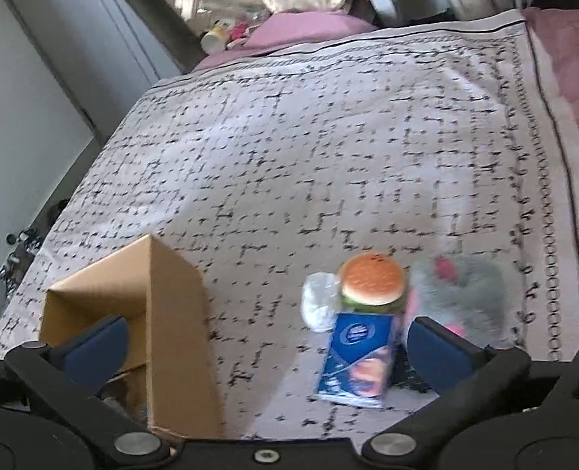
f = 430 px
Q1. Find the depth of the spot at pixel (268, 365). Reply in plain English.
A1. Looking through the camera, the spot at pixel (268, 365) is about 36.9cm away.

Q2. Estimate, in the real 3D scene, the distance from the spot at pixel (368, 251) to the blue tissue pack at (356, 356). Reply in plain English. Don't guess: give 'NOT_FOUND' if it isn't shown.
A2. As the crow flies, the spot at pixel (368, 251) to the blue tissue pack at (356, 356) is 12.0cm.

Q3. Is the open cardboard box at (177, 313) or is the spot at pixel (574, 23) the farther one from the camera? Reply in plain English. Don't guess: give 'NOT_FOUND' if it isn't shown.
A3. Of the pair the open cardboard box at (177, 313) and the spot at pixel (574, 23), the one farther out is the spot at pixel (574, 23).

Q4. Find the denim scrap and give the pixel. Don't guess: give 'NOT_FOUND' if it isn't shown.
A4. NOT_FOUND

